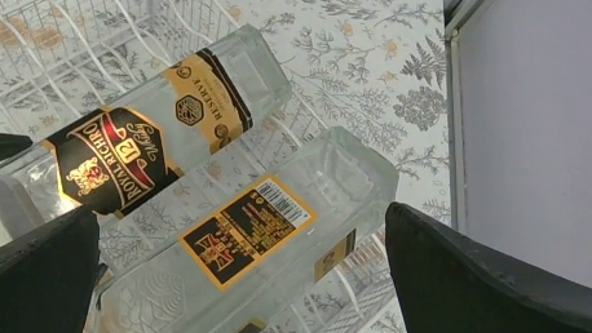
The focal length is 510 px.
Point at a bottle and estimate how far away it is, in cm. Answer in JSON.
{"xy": [176, 315], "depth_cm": 27.1}
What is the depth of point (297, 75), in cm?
57.9
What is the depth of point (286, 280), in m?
0.290
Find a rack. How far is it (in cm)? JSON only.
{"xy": [49, 47], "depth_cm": 54.9}
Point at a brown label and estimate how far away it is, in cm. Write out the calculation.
Location: (210, 102)
Edges: (181, 62), (229, 141)
Size in pixels = √((229 − 181)² + (141 − 62)²) = 92 px
Actual size ≈ 5.9 cm
Depth = focal length × actual size ÷ size in pixels = 510 × 5.9 ÷ 92 = 32.7 cm
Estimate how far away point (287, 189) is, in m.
0.312
